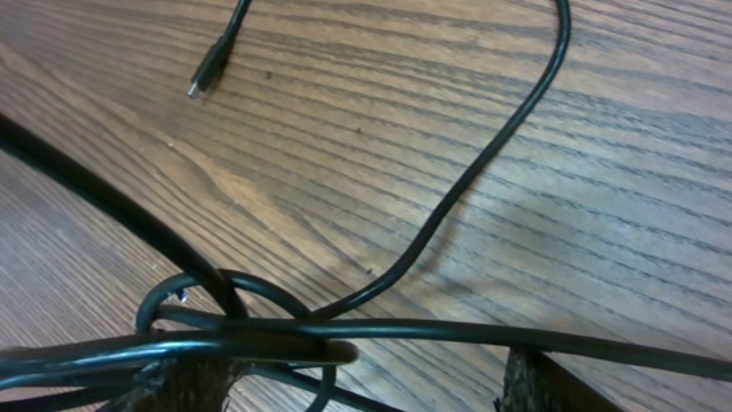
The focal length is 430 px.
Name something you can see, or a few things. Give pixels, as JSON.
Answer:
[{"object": "knot", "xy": [237, 315]}]

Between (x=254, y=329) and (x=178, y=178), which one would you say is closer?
(x=254, y=329)

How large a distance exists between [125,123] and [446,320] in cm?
20.7

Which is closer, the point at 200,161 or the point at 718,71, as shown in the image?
the point at 718,71

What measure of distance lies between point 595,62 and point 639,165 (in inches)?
1.71

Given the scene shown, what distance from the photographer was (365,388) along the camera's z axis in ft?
0.589

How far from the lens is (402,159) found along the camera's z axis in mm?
186

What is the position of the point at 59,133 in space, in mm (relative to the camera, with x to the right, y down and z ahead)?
(-188, -44, 262)

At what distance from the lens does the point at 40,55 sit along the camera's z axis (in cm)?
27.7

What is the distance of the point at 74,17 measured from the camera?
0.270 meters

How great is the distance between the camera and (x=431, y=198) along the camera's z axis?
180 millimetres

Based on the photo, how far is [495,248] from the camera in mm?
168

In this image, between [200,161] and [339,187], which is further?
[200,161]

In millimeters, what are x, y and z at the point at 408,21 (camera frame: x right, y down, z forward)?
(19, -83, 193)

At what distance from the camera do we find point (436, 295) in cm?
17.4

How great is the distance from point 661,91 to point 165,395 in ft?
0.595

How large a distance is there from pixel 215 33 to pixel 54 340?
195mm

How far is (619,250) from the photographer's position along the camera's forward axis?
154 mm
